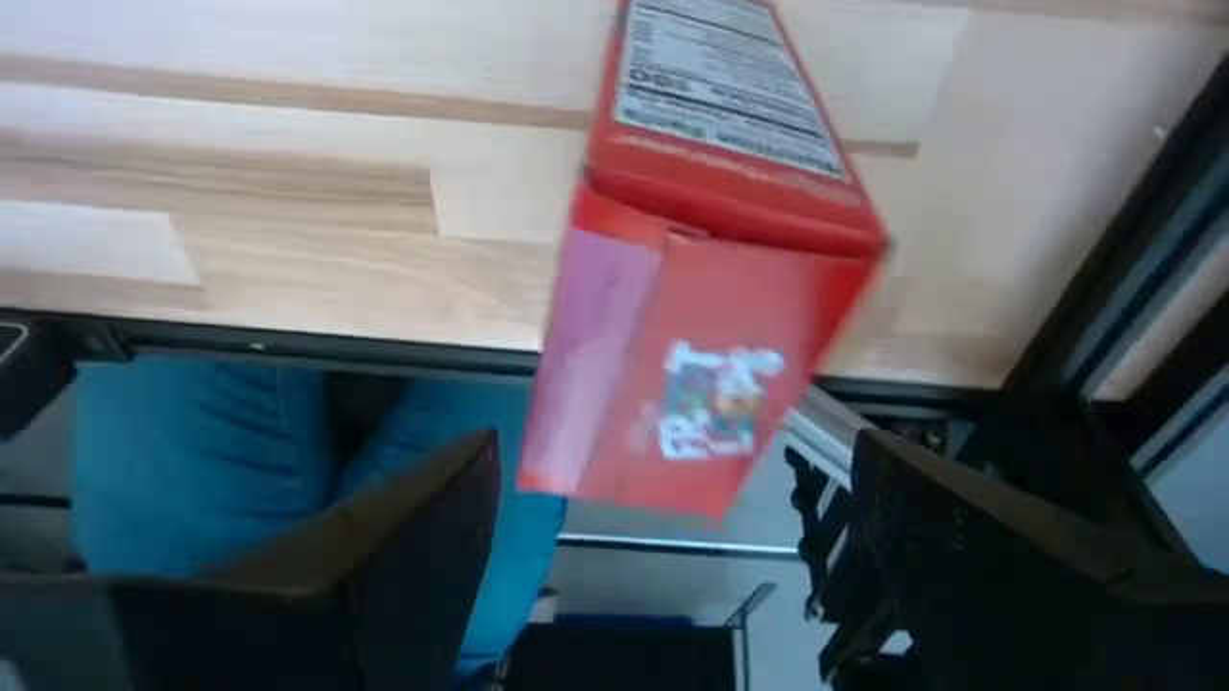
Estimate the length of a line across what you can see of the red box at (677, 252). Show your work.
Actual span ≈ 4.4 cm
Endpoints: (567, 231), (863, 289)
Span in pixels = √((863 − 567)² + (289 − 231)²) = 302 px
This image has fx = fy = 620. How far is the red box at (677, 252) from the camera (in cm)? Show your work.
Distance from the camera = focal length × actual span ÷ span in pixels = 620 × 4.4 ÷ 302 = 9.0 cm
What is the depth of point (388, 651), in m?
0.068
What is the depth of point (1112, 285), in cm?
21.1
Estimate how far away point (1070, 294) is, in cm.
22.9
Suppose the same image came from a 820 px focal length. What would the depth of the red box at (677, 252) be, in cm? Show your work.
Distance from the camera = focal length × actual span ÷ span in pixels = 820 × 4.4 ÷ 302 = 11.9 cm
